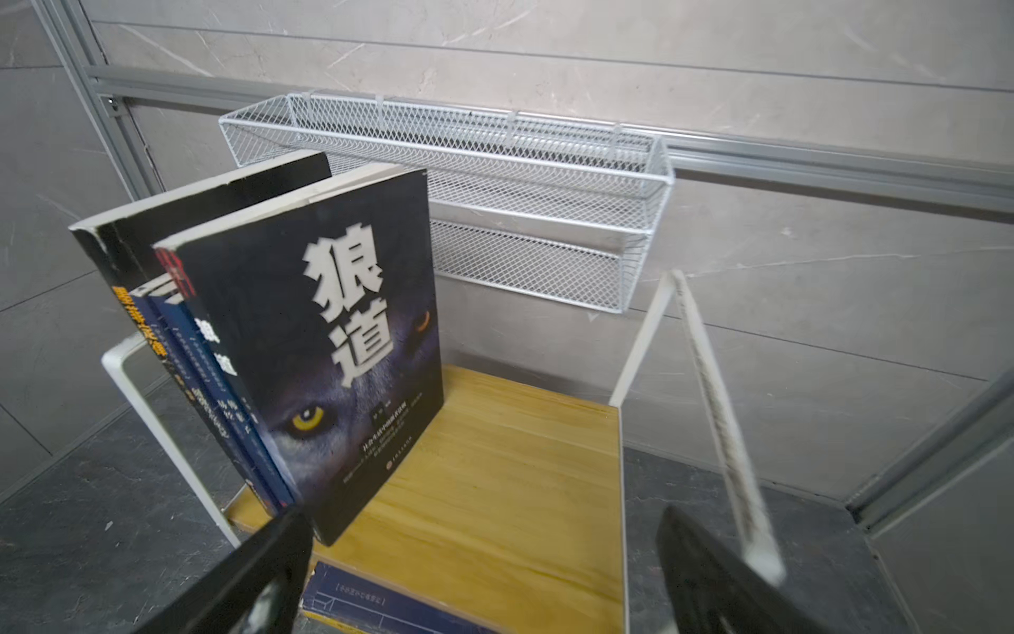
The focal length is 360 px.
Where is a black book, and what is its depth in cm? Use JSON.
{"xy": [304, 278], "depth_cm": 18.2}
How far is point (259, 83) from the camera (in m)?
0.454
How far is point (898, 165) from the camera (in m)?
0.309
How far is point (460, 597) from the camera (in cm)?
23.5
